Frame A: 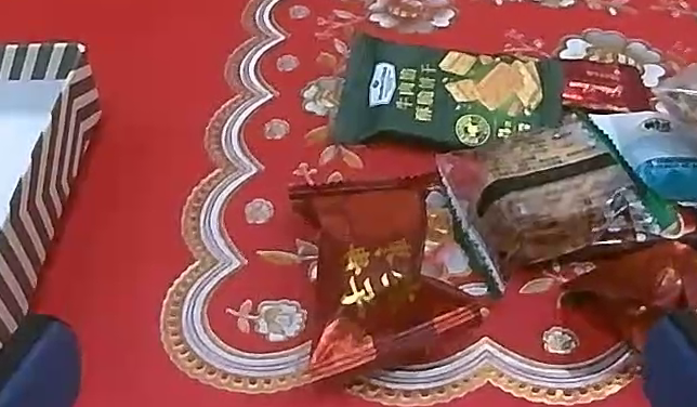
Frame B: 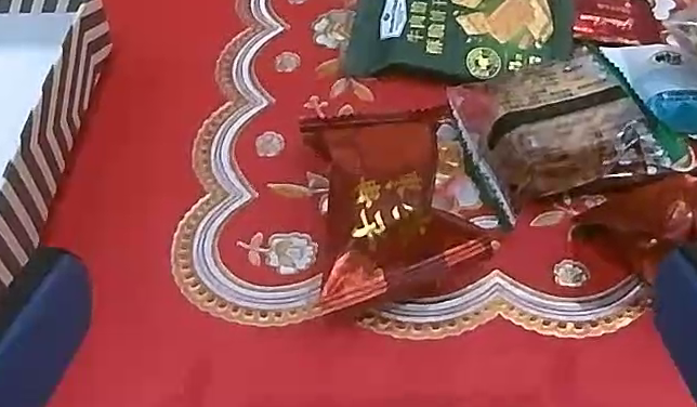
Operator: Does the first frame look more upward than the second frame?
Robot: yes
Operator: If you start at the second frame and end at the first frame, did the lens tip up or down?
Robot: up
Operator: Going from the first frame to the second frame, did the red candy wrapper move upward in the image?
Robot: yes
